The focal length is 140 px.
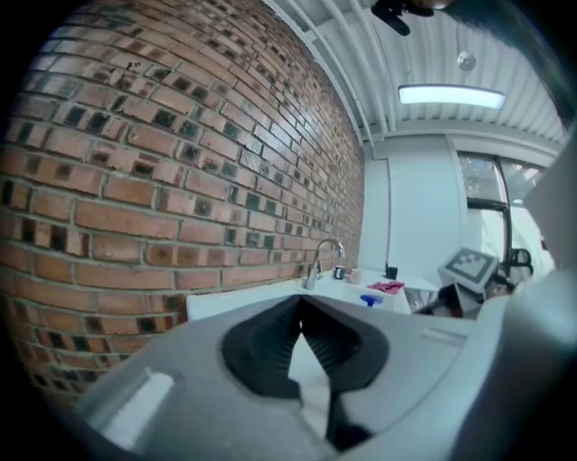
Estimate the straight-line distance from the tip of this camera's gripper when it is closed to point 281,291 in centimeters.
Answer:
44.1

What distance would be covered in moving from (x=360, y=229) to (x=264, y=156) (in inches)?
60.80

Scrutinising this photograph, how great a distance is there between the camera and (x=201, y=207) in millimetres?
293

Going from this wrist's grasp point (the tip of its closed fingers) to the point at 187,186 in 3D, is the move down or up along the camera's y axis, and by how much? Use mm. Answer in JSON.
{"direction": "up", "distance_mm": 151}

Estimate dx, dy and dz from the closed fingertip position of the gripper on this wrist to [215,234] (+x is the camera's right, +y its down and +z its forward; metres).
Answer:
(-0.215, -0.038, 0.219)

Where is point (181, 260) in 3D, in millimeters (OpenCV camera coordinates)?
(-265, 75, 261)

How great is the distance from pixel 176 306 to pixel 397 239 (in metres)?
1.939

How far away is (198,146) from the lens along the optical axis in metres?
0.263

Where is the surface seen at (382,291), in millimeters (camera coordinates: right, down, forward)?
(515, 366, 672)

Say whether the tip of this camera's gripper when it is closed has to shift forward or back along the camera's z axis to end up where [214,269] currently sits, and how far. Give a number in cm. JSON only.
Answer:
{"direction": "forward", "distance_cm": 21.8}

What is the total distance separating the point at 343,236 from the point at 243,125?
1020 mm

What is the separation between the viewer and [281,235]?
1.728 ft

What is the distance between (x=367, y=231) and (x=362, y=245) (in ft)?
0.613

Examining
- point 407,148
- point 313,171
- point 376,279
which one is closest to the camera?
point 313,171

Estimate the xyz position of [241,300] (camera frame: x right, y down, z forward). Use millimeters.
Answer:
(-161, 216, 367)

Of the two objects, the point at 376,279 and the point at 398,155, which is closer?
the point at 376,279

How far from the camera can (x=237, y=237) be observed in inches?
14.94

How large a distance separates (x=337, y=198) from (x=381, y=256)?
3.612 feet

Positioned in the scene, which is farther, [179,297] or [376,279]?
[376,279]

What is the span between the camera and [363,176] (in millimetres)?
1692

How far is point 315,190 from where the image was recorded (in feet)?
2.288

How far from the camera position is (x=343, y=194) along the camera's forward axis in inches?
40.86

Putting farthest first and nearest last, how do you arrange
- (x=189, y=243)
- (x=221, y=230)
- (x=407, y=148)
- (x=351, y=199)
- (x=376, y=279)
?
(x=407, y=148), (x=351, y=199), (x=376, y=279), (x=221, y=230), (x=189, y=243)

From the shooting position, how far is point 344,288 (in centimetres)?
75.4

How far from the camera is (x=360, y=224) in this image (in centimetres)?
161.2

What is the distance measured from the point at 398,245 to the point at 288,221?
155.5 cm
